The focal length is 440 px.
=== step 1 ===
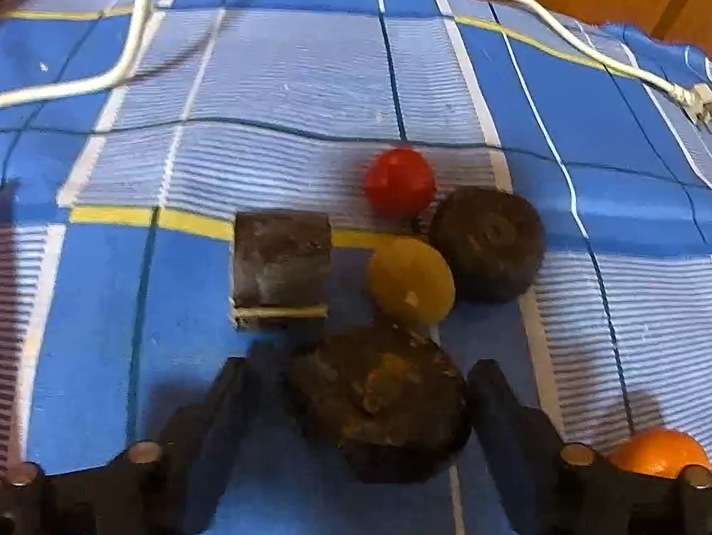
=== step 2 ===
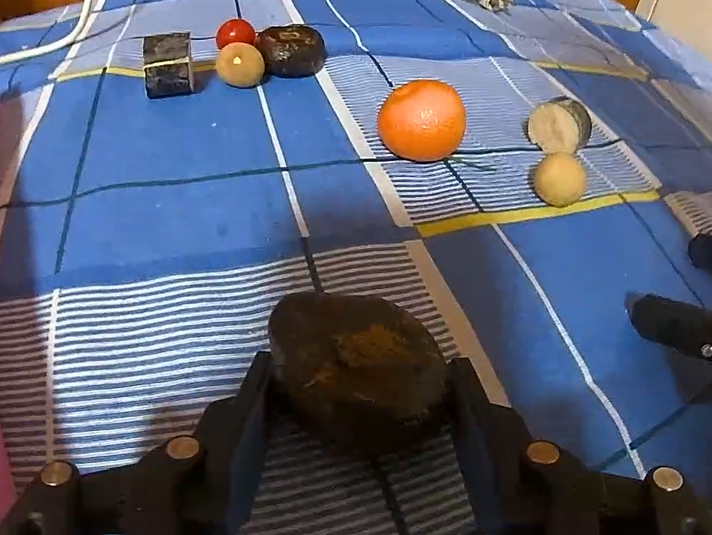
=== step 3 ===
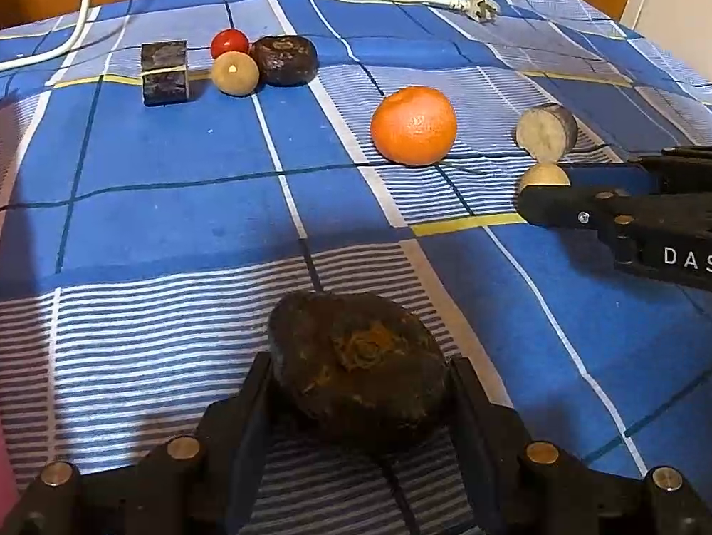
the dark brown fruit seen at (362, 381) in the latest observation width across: 4.4 cm
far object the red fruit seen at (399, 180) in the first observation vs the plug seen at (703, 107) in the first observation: the plug
